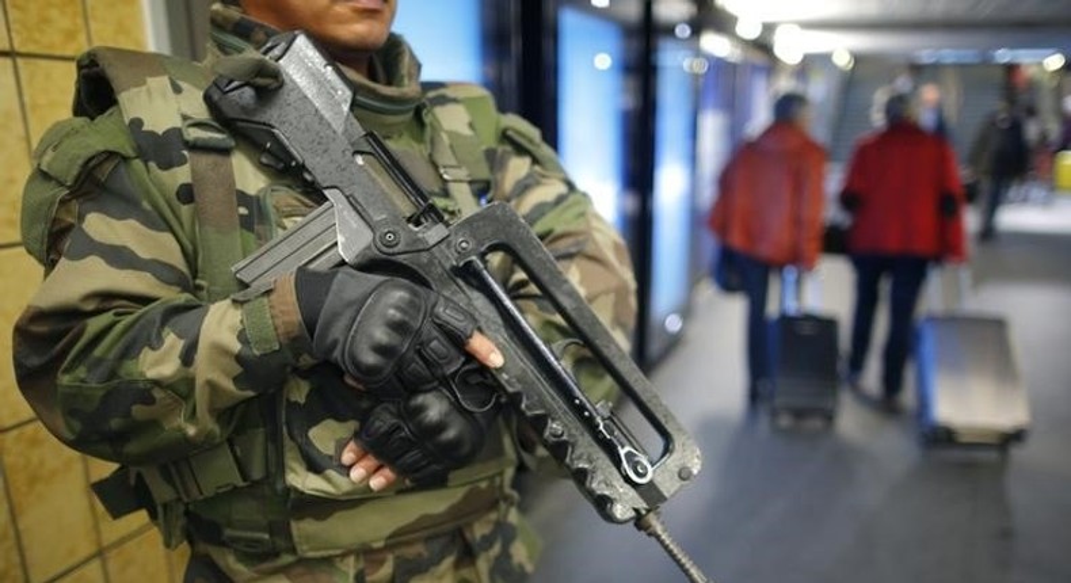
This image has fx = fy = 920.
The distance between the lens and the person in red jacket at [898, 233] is 499 cm.
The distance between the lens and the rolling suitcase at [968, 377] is 472 cm.
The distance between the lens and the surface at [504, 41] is 388 cm.
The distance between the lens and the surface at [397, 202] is 195 cm.
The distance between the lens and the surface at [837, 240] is 540 cm.
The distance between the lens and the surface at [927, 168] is 492 cm.
